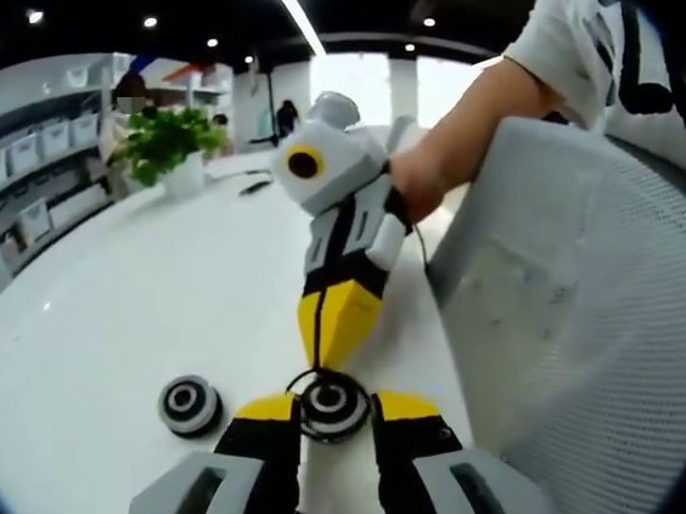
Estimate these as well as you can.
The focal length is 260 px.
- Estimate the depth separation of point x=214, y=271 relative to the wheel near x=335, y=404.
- around 15.6 cm
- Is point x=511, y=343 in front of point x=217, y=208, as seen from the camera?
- yes
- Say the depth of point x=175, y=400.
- around 11.4 cm
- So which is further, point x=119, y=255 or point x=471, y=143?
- point x=119, y=255
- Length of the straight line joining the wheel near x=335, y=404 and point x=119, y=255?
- around 46.4 cm
